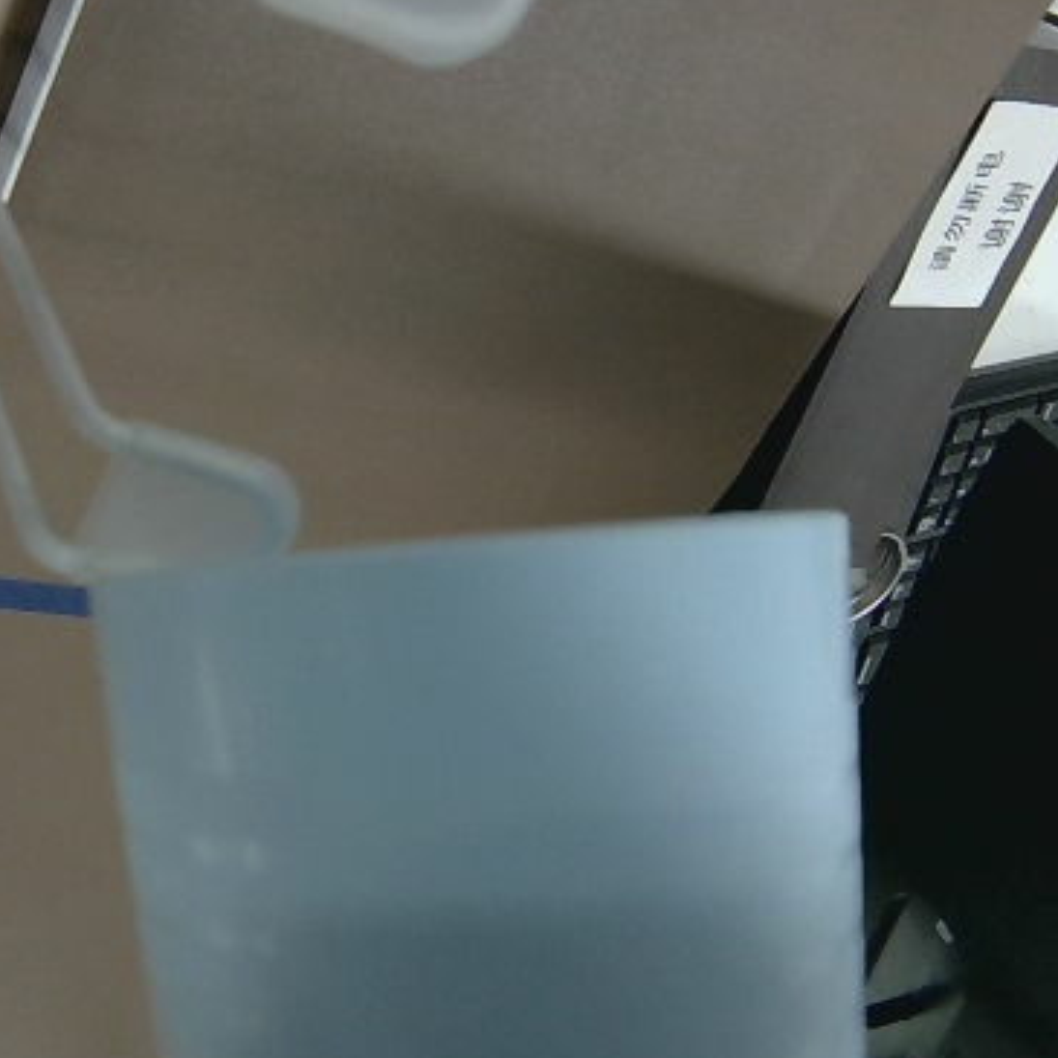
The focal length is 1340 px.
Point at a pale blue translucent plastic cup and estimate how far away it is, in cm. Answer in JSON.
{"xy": [479, 821], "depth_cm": 9.8}
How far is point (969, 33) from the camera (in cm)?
37.7
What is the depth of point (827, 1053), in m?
0.111
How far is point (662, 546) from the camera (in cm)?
10.1
